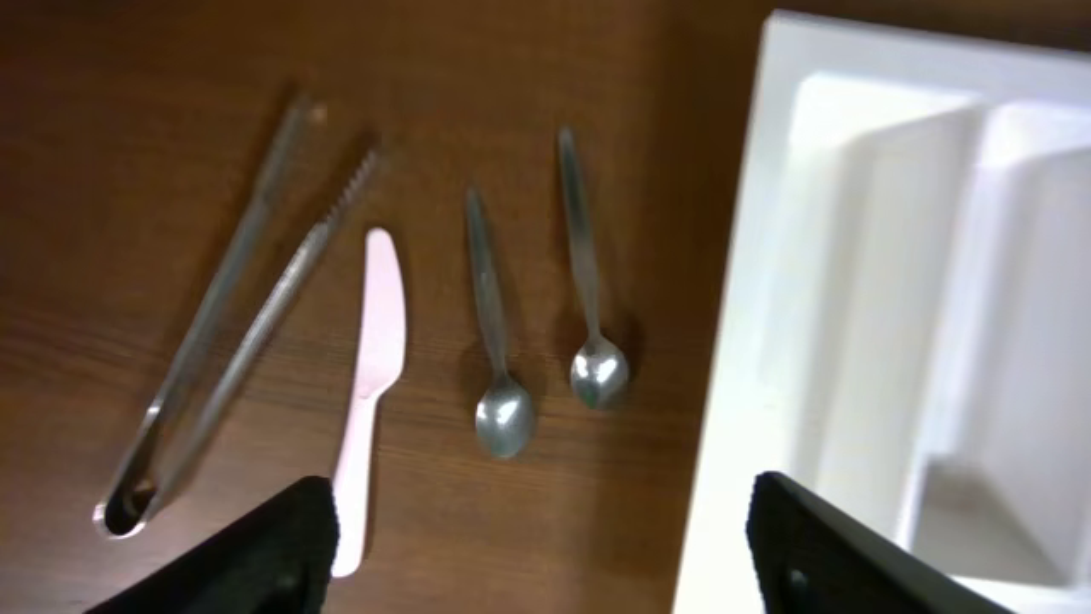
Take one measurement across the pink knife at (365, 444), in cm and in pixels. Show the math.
True size ≈ 17.1 cm
Edge pixels: (347, 575), (393, 244)
Size in pixels = √((393 − 347)² + (575 − 244)²) = 334 px
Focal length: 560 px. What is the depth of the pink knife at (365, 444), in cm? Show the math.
Distance = focal length × true size / size in pixels = 560 × 17.1 / 334 = 28.7 cm
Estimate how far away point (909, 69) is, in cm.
21.6
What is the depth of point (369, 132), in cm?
26.4
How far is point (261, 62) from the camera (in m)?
0.26
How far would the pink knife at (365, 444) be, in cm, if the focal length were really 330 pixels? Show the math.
Distance = focal length × true size / size in pixels = 330 × 17.1 / 334 = 16.9 cm
